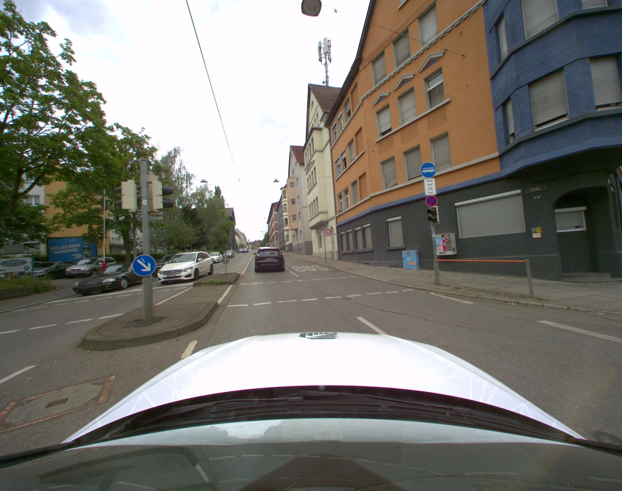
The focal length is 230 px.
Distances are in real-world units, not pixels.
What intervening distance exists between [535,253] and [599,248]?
1.95 meters

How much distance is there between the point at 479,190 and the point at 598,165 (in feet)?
11.1

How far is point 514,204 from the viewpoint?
31.2 ft

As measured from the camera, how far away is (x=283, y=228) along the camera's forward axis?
210 feet

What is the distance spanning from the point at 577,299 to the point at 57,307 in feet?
53.5

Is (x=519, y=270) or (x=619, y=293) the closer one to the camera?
(x=619, y=293)

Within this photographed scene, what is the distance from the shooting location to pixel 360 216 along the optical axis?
17242 millimetres

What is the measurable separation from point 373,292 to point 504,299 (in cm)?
345

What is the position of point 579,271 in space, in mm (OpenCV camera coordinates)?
(9964, 999, 8782)

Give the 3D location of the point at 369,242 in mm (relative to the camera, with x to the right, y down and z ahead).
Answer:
(3868, -104, 16710)

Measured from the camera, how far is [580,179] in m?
7.93

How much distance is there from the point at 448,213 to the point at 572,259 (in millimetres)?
4617

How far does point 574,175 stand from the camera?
8008mm

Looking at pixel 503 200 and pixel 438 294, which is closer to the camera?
pixel 438 294

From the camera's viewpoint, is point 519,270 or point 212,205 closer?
point 519,270

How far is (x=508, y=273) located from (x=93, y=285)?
1823cm

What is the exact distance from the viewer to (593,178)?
7895 mm

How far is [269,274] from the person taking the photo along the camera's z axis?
45.6 feet

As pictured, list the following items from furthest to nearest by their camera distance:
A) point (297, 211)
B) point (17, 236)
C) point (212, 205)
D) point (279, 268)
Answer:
point (212, 205) → point (297, 211) → point (17, 236) → point (279, 268)

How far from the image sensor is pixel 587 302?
5.68 metres

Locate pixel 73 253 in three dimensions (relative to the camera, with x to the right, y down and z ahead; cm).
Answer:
(-2318, 85, 2232)

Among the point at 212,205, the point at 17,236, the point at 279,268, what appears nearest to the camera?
the point at 279,268

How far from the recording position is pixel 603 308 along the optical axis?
17.1 feet
